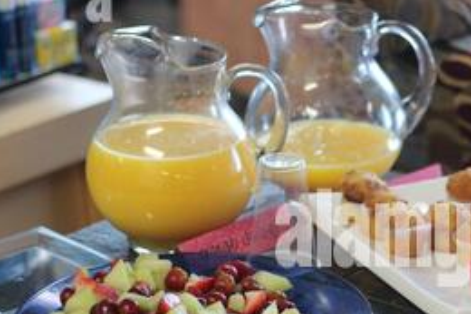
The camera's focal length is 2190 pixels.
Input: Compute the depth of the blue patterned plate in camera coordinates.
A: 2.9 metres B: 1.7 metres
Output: B
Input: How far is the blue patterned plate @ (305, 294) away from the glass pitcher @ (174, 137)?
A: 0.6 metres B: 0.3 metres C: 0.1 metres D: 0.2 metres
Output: D
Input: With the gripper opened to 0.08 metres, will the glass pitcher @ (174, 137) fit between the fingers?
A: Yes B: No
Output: B
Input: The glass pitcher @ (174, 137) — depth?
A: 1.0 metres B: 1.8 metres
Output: B
